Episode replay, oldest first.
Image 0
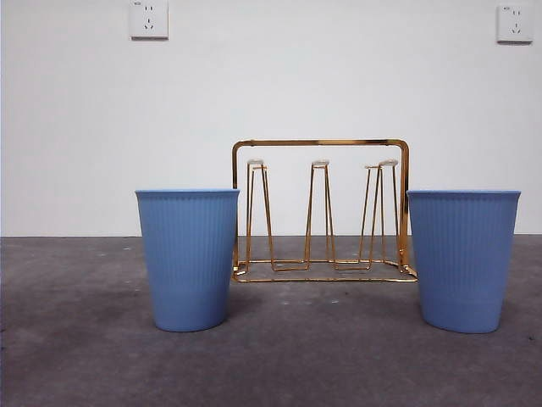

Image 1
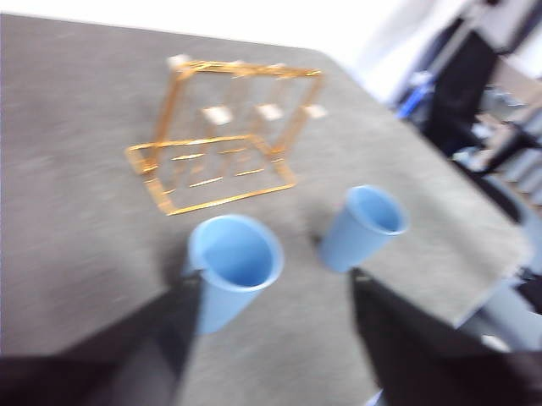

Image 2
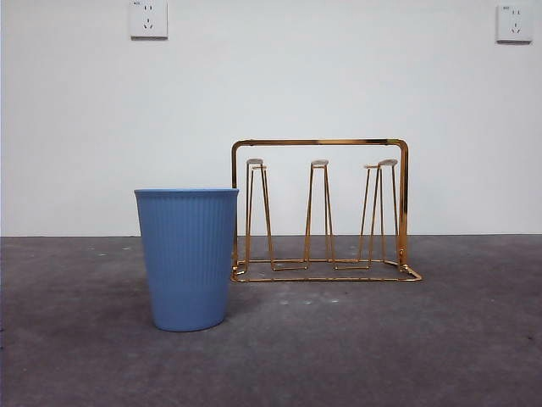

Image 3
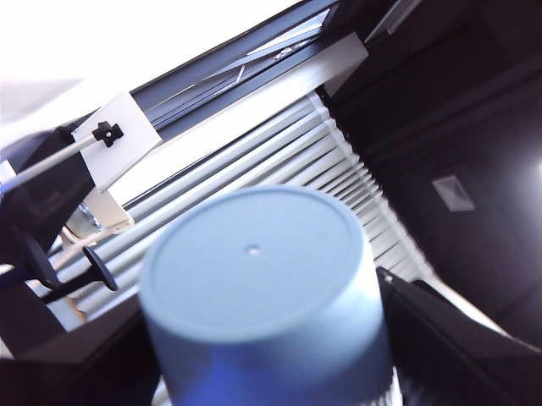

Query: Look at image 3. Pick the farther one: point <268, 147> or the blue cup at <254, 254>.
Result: Point <268, 147> is further away.
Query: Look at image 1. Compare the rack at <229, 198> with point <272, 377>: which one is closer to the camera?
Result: Going with point <272, 377>.
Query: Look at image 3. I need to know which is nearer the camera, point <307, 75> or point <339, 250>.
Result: Point <339, 250>, I think.
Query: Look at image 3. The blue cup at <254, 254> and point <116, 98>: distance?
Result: Approximately 1232 mm.
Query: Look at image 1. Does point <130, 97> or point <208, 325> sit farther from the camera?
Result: It's point <130, 97>.
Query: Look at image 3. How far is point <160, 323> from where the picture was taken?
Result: The camera is 82 mm from point <160, 323>.
